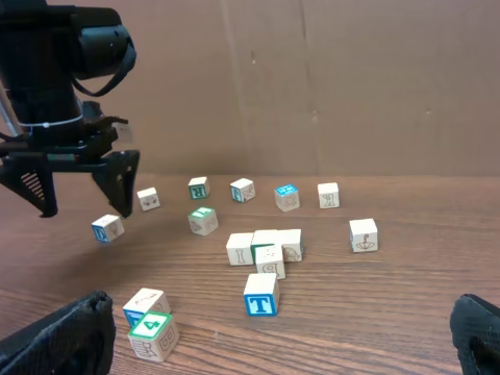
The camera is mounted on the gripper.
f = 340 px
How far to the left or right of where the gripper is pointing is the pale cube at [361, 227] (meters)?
The left-right offset of the pale cube at [361, 227] with respect to the end effector is 0.086 meters right.
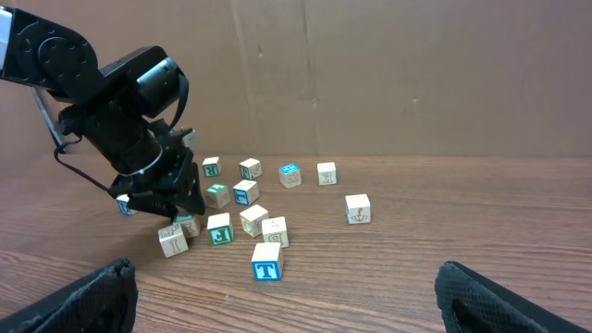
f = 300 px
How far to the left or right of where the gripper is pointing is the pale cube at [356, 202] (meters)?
The left-right offset of the pale cube at [356, 202] with respect to the end effector is 0.084 meters right.
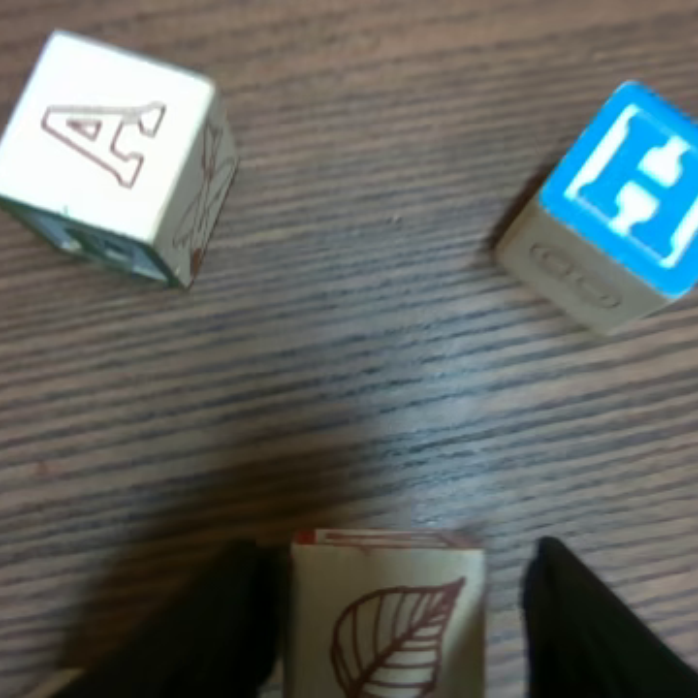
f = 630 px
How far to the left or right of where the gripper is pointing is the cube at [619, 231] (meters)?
The left-right offset of the cube at [619, 231] with respect to the end effector is 0.041 meters right.
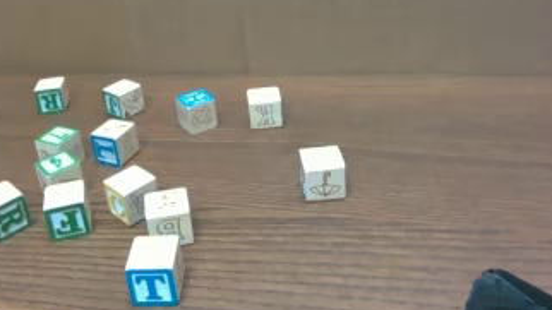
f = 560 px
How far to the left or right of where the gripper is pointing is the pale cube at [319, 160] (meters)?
The left-right offset of the pale cube at [319, 160] with respect to the end effector is 0.085 meters right.
